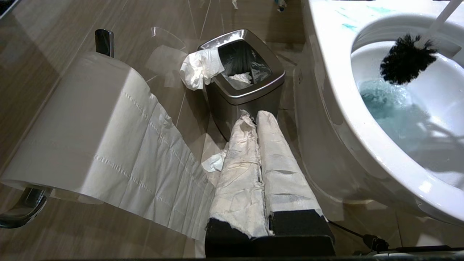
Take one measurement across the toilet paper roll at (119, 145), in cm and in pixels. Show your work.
Real size ≈ 10.8 cm
Endpoints: (104, 202), (140, 75)
Size in pixels = √((140 - 104)² + (202 - 75)²) = 132 px
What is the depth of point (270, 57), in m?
0.644
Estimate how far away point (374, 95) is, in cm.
62.6
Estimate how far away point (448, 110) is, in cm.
51.7
